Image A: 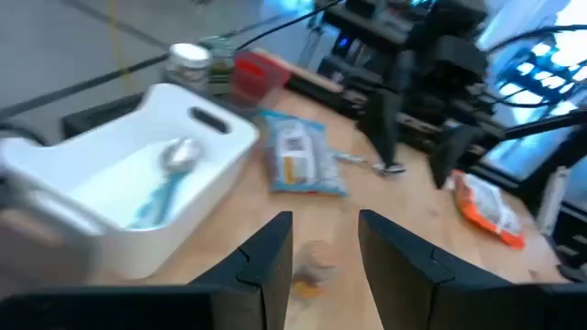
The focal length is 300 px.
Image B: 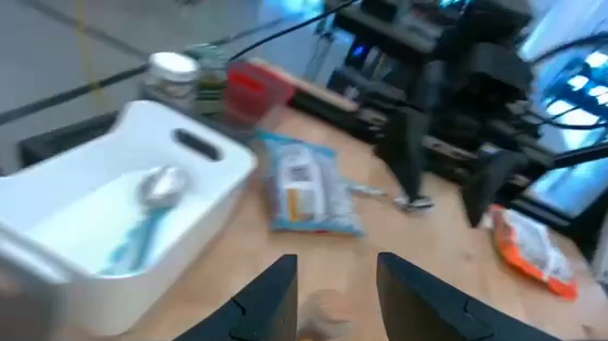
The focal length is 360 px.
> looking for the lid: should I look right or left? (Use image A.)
left
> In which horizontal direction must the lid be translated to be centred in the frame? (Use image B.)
right
